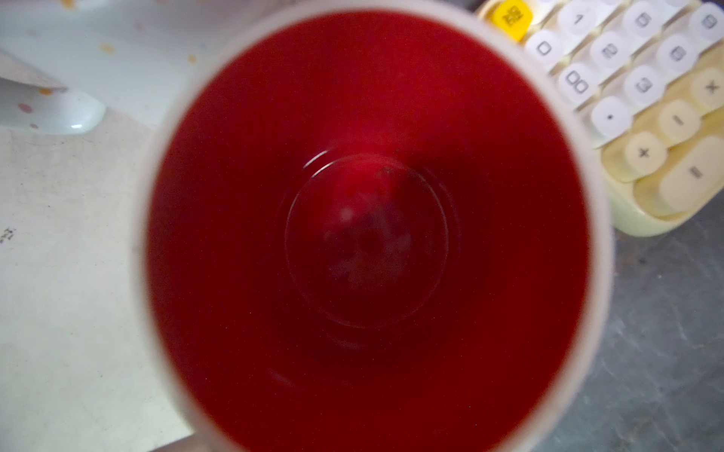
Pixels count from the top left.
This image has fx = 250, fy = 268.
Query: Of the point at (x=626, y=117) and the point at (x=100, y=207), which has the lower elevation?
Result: the point at (x=100, y=207)
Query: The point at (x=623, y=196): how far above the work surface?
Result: about 0.7 inches
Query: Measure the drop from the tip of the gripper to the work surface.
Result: about 1.1 inches
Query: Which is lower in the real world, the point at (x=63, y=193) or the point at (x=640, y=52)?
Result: the point at (x=63, y=193)
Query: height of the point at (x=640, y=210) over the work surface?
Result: about 0.7 inches
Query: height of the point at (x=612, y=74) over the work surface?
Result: about 0.9 inches
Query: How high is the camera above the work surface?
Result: about 5.0 inches
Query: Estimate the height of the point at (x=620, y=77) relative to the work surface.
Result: about 0.9 inches
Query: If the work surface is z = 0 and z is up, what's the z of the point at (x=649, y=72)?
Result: about 1.0 inches
